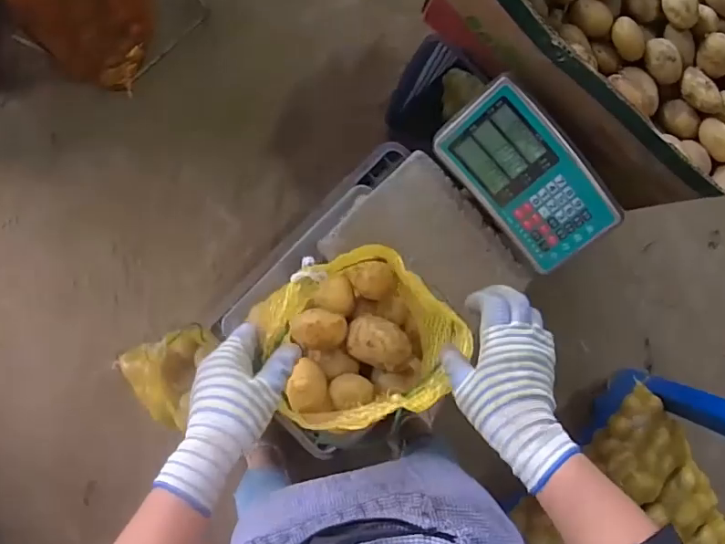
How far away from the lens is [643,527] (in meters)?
0.374

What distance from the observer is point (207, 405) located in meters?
0.403

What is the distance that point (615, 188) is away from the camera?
719mm

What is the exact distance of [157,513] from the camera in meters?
0.350

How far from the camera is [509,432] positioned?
416mm

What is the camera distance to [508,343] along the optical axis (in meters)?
0.431

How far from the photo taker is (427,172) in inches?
28.74
